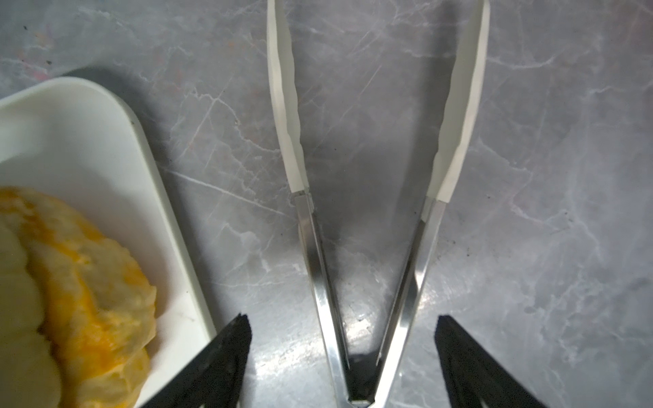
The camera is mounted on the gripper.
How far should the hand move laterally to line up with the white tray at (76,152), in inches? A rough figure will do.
6 to the left
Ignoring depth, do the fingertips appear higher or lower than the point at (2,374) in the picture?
higher
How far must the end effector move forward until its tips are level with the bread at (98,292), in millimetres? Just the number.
12
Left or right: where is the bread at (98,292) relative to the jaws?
left
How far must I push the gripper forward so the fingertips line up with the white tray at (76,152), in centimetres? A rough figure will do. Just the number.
7
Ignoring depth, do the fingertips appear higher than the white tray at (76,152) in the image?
no
